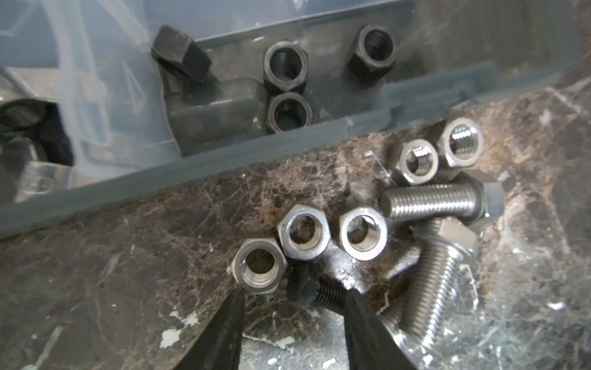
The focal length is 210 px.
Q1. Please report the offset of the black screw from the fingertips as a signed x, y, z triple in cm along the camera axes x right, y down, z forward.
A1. [0.8, -0.7, -0.2]

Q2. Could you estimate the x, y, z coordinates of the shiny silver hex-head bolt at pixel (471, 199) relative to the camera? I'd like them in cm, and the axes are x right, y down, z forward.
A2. [8.4, 0.7, 9.8]

